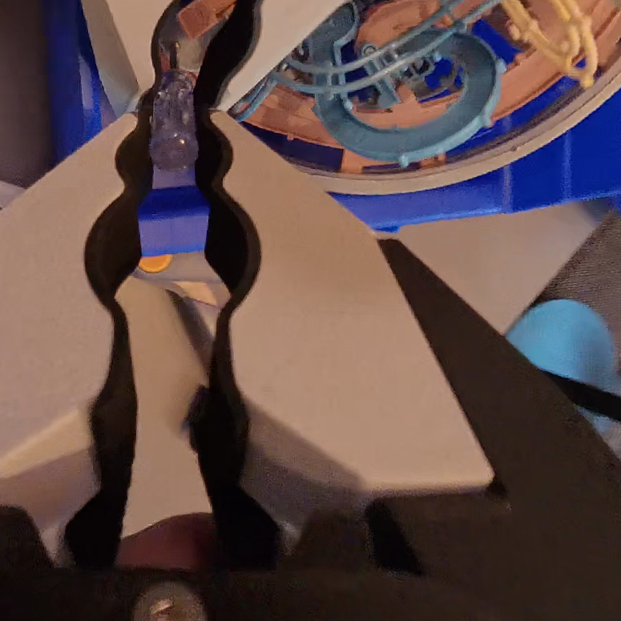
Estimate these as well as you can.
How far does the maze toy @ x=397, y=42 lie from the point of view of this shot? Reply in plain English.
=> It's 0.197 metres away.
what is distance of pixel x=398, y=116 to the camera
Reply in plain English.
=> The depth is 0.218 metres.
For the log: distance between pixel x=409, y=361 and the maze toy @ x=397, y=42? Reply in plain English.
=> The distance is about 0.145 metres.
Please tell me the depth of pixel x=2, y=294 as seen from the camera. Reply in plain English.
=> 0.079 metres from the camera.
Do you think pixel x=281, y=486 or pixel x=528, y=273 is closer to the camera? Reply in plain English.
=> Should be pixel x=281, y=486.
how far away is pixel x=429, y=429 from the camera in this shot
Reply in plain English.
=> About 0.077 metres.
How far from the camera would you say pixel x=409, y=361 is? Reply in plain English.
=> It's roughly 0.083 metres from the lens.
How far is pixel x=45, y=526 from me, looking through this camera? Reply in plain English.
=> It's roughly 0.074 metres from the lens.
